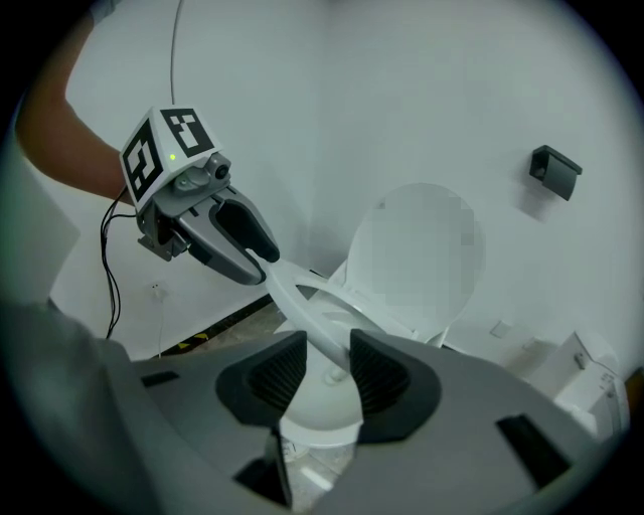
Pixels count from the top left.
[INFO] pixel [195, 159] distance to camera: 10.8 cm
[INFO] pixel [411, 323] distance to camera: 39.6 cm
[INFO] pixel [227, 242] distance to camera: 13.1 cm
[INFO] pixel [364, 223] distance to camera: 47.8 cm
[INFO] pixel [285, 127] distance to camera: 60.1 cm
